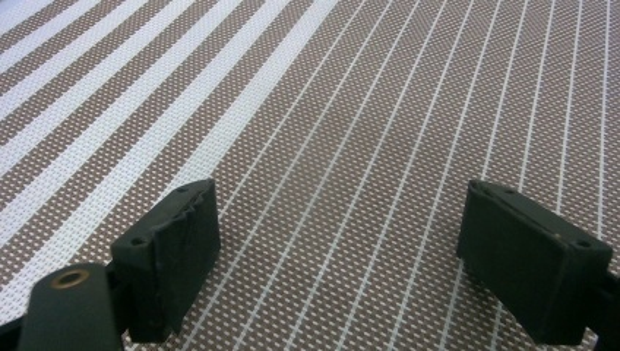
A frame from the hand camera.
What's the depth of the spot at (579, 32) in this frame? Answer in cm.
Approx. 16 cm.
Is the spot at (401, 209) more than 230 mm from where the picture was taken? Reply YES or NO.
NO.
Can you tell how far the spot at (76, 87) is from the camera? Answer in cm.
Approx. 14 cm.
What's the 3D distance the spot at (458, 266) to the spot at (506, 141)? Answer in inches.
Approx. 2 in.
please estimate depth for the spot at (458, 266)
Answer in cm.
Approx. 10 cm.
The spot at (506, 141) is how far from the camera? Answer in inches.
Approx. 5 in.
